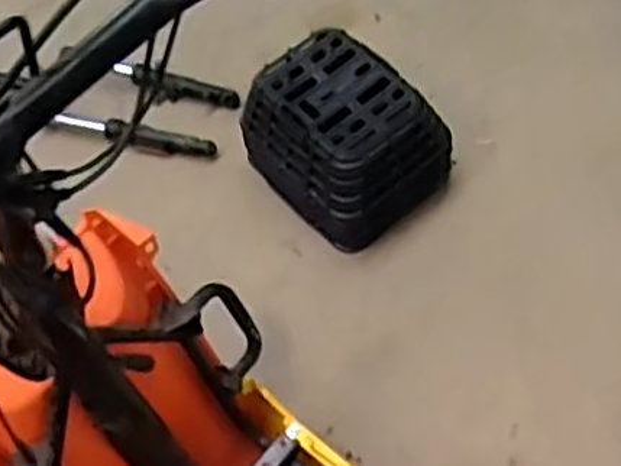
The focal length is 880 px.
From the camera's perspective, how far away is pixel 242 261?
5.081 ft

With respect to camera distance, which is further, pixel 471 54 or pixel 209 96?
pixel 471 54

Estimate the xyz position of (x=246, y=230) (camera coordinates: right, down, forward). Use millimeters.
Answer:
(-114, -4, 1580)

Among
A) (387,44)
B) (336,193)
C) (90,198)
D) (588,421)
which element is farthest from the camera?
(387,44)

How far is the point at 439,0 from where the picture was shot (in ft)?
6.191

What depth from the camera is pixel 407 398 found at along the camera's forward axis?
137.8 centimetres

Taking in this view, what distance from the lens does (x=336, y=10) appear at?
5.828 ft

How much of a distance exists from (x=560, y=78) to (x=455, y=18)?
33.7 centimetres

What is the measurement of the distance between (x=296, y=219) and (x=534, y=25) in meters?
0.839

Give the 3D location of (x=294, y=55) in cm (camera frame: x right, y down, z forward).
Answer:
(-2.8, -30.7, 152.5)

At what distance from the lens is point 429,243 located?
1551 millimetres

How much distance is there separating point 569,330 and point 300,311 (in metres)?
0.444

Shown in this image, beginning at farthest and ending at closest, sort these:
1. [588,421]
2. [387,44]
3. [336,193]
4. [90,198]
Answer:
[387,44] → [90,198] → [336,193] → [588,421]

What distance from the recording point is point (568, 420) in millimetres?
1303

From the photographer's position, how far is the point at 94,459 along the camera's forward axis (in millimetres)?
1099

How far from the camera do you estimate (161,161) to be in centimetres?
163.0

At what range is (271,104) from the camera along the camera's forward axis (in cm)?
147.5

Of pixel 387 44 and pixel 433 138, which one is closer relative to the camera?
pixel 433 138

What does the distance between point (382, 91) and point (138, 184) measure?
486mm

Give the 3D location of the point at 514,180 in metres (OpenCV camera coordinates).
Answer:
(0.380, -0.098, 1.631)

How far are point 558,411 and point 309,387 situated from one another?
0.382 metres

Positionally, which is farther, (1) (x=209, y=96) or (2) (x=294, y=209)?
(1) (x=209, y=96)

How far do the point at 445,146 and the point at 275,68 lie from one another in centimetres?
32.2
